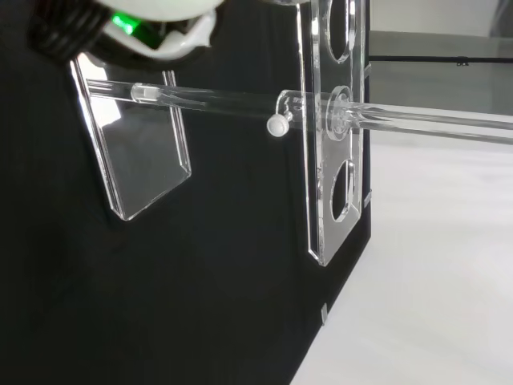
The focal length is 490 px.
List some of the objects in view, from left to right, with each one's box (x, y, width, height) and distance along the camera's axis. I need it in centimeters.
1. clear acrylic rack: [71, 0, 442, 265]; 40.6 cm
2. clear glass tube: [88, 80, 425, 64]; 30.2 cm

